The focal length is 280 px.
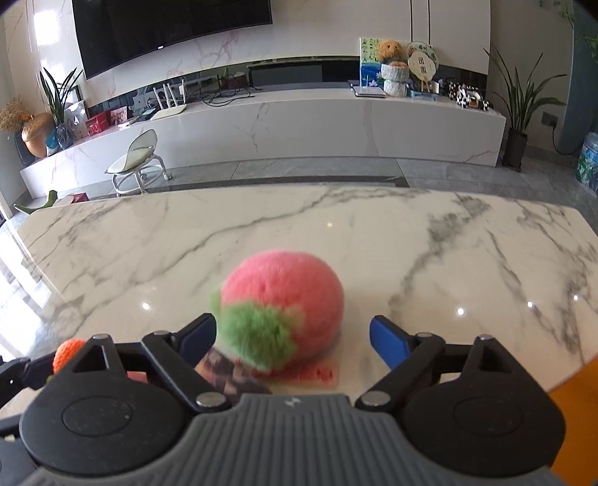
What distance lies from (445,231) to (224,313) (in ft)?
0.80

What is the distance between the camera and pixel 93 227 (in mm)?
349

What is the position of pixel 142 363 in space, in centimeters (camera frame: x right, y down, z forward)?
(-5.0, 3.7, 7.7)

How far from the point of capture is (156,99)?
132.4cm

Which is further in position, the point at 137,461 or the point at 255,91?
the point at 255,91

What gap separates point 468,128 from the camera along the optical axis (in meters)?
1.10

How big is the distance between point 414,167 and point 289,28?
944 millimetres

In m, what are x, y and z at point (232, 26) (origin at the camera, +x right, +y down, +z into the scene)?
(-0.300, -1.081, 1.001)

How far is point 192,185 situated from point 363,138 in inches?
33.33

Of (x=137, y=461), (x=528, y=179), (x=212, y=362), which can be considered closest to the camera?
(x=137, y=461)

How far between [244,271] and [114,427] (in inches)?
5.39

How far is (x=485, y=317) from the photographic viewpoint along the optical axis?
19.7 centimetres

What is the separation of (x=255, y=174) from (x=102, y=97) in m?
1.30

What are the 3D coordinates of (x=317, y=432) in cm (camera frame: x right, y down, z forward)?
(0.5, 3.6, 4.8)

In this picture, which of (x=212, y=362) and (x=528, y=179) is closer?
(x=212, y=362)

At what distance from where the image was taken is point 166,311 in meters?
0.23

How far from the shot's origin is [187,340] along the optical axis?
0.10 meters

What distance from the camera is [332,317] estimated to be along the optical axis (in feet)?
0.56

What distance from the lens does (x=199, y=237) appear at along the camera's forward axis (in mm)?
305

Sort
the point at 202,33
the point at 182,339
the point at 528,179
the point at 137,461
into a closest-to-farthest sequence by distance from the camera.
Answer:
the point at 137,461 → the point at 182,339 → the point at 202,33 → the point at 528,179

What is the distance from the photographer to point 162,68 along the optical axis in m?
1.23

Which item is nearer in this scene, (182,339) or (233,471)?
(233,471)

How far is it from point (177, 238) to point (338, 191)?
20.5cm
